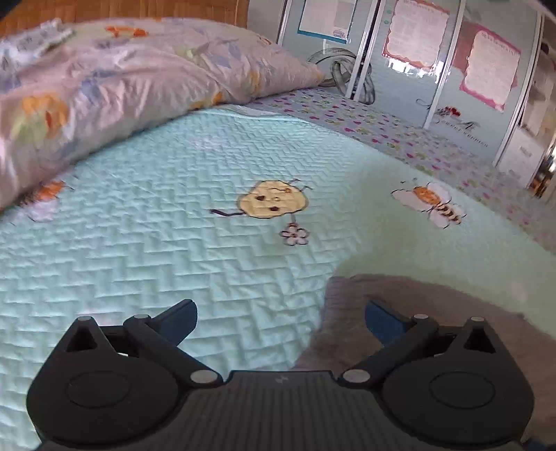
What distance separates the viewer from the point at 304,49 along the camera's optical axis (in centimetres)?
172.4

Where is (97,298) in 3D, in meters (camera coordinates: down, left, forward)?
(0.050, 0.157, 0.177)

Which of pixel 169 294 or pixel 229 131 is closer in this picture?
pixel 169 294

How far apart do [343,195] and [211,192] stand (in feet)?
0.607

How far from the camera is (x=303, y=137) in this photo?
1.696 feet

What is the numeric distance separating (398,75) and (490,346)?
218.7 centimetres

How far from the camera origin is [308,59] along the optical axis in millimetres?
1779

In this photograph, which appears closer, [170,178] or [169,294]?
[169,294]

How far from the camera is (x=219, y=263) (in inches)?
9.25

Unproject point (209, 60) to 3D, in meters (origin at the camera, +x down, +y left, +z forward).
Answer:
(-0.422, 0.168, 0.485)

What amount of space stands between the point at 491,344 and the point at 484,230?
465 millimetres

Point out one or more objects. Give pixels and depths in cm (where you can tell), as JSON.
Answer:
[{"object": "grey garment", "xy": [427, 312]}, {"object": "mint quilted bedspread", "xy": [173, 243], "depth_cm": 24.0}]

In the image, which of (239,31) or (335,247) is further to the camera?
(239,31)

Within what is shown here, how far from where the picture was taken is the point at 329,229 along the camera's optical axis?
302 millimetres

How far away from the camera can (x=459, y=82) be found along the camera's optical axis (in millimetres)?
1353

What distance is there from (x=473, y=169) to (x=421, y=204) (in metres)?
0.607

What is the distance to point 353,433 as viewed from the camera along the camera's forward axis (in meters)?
0.040

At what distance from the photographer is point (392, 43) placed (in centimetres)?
144.2
